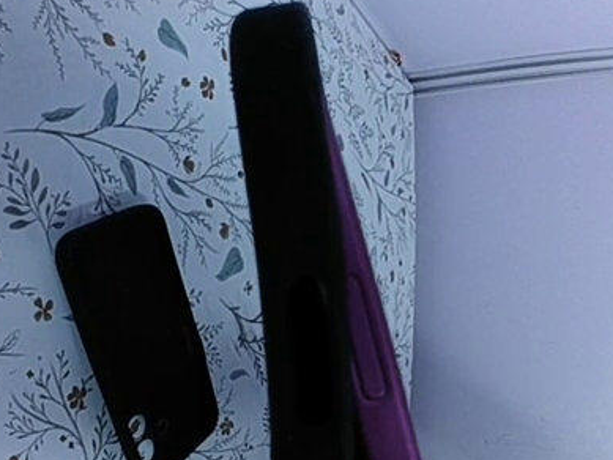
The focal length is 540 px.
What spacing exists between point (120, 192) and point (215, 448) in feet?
0.604

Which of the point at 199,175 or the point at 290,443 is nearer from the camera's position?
the point at 290,443

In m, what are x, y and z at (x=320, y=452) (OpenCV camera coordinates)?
(0.002, 0.028, 0.064)

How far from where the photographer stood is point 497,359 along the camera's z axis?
2.415 ft

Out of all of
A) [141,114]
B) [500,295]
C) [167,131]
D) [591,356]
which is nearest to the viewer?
[141,114]

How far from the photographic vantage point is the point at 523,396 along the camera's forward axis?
706 mm

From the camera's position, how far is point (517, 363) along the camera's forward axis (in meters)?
0.721

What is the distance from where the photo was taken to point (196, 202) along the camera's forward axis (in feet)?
1.126

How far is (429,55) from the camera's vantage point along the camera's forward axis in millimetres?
795

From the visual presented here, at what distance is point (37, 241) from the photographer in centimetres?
23.4

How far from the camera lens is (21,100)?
22.7 centimetres

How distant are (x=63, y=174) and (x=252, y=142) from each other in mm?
214

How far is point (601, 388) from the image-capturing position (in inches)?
25.89

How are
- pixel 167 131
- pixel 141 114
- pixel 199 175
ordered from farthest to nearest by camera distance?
pixel 199 175 > pixel 167 131 > pixel 141 114

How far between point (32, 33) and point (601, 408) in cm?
77.5

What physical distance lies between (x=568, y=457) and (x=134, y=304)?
26.10 inches

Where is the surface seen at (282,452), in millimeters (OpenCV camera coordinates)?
(-3, 29, 65)

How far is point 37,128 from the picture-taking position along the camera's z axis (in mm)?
235

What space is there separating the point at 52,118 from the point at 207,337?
0.174 meters

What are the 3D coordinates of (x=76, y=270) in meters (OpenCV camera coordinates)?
(-0.112, 0.020, 0.246)

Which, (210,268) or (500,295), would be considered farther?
(500,295)

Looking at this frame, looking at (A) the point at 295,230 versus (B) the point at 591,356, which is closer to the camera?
(A) the point at 295,230
